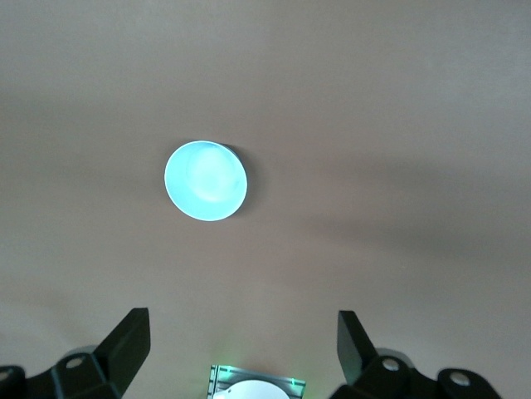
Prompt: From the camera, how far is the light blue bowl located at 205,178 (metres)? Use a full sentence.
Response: The light blue bowl located at 205,178 lies at roughly 0.494 m from the camera.

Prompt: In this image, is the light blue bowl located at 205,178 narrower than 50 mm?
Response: No.

